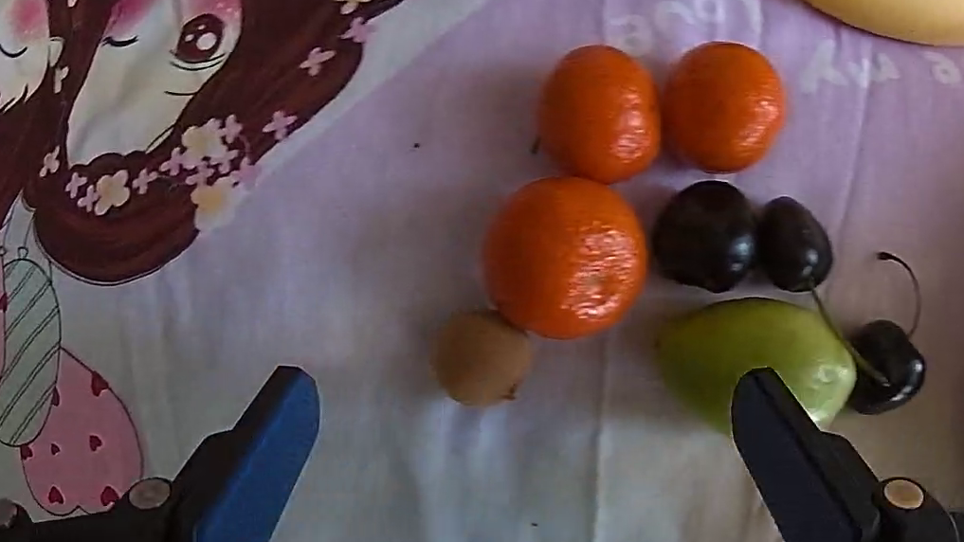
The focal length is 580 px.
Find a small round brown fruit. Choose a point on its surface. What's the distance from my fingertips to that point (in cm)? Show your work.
Where the fingertips would meet: pixel (521, 369), depth ≈ 13.1 cm
Small round brown fruit: pixel (479, 355), depth ≈ 14.0 cm
Ahead = object depth - fingertip depth = 14.0 - 13.1 = 0.9 cm
Right of the fingertips ≈ -1.0 cm
Down from the fingertips ≈ -0.1 cm
Distance = √(ahead² + right² + down²) = √(0.9² + (-1.0)² + (-0.1)²) = 1.3 cm
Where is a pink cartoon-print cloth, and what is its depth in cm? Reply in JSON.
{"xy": [184, 112], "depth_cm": 17.5}
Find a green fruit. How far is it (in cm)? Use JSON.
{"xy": [711, 347], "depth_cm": 13.7}
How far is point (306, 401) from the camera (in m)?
0.108
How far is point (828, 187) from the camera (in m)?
0.166
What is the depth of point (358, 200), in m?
0.166
